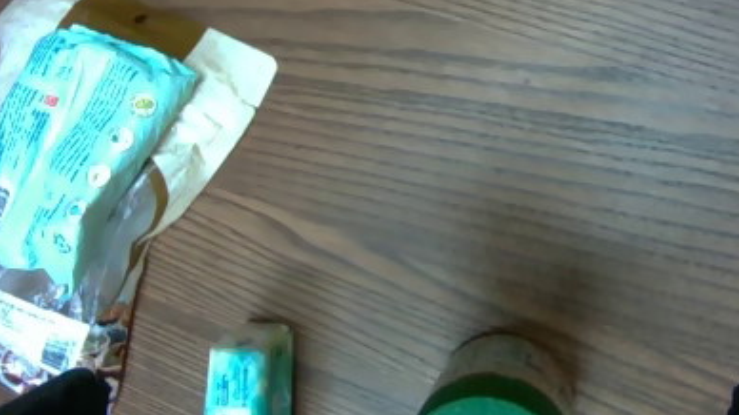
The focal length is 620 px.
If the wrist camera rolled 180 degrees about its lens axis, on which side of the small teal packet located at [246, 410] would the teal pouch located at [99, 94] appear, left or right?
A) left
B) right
B) right
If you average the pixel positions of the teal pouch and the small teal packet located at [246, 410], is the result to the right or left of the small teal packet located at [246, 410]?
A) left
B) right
A) left
